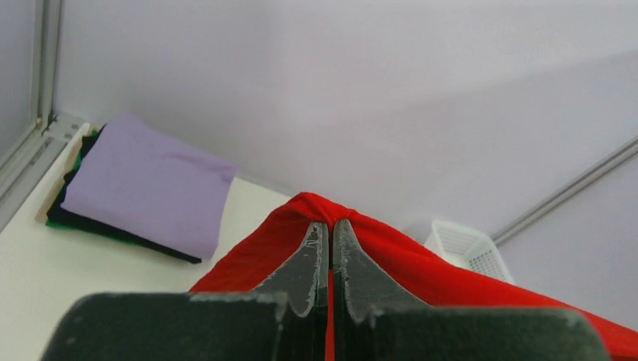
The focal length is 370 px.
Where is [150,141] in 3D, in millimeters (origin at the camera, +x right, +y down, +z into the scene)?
(-313, -73, 700)

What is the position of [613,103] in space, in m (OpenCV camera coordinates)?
(0.654, -0.172, 0.785)

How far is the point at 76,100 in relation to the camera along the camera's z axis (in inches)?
30.41

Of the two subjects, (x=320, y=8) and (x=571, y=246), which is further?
(x=571, y=246)

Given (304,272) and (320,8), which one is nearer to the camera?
(304,272)

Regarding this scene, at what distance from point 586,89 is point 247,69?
0.713 metres

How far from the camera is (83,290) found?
0.583 meters

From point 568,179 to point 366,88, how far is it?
630mm

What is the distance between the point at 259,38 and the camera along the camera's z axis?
0.684 m

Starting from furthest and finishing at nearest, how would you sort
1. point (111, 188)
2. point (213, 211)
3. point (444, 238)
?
point (444, 238)
point (213, 211)
point (111, 188)

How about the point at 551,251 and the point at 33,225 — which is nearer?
the point at 33,225

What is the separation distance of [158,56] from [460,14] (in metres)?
0.564

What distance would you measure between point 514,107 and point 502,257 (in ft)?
1.698

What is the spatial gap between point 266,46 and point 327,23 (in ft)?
0.397

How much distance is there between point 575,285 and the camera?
2.918 feet

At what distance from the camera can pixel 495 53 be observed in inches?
27.75

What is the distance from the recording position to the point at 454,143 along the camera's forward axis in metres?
0.859

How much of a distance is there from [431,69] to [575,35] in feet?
0.909

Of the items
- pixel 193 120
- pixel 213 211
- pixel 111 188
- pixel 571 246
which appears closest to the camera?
pixel 111 188

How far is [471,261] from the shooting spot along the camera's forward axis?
3.760ft

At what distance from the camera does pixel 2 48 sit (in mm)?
557

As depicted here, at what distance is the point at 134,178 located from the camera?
634mm

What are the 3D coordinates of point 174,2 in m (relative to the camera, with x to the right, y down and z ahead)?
(-0.247, -0.304, 0.638)
